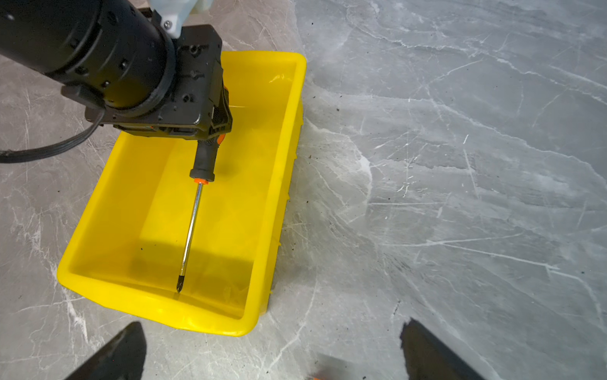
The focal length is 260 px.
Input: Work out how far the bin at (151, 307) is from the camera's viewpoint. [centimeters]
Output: Approx. 19 centimeters
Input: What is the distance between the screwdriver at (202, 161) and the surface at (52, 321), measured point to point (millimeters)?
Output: Approx. 277 millimeters
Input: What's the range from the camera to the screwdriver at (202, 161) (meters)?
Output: Approx. 0.22 meters
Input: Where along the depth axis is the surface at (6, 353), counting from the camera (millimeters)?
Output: Approx. 271 millimeters
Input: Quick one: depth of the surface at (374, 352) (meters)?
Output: Approx. 0.24 meters
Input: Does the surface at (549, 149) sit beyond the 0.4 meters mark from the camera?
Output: No
